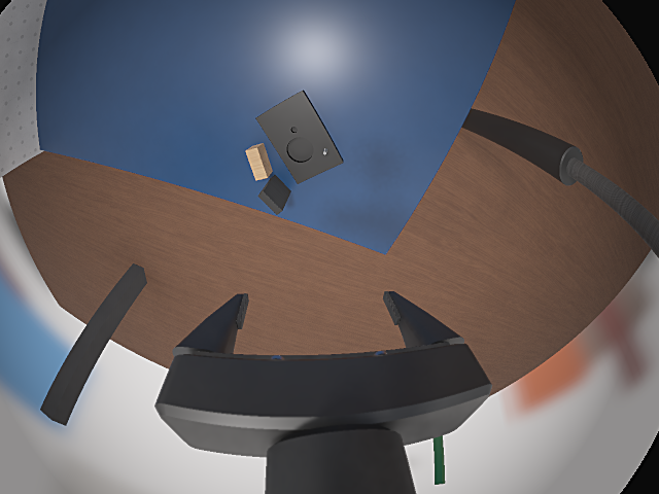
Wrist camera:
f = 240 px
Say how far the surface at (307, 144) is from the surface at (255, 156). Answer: About 85 millimetres.
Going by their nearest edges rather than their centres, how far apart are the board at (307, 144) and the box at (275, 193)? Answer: About 23 millimetres.
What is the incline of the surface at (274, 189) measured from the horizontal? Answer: About 90 deg.
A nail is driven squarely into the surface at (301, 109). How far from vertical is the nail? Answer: About 0 deg.
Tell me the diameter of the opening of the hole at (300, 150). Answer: About 43 millimetres.
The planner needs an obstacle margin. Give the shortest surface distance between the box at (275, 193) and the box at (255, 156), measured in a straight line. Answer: About 7 millimetres.
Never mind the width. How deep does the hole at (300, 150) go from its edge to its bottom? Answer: About 9 millimetres.
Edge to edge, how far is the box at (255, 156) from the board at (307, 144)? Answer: About 17 millimetres.
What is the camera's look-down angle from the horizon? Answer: About 54 deg.
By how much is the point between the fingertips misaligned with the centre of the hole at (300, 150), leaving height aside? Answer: About 54 millimetres.
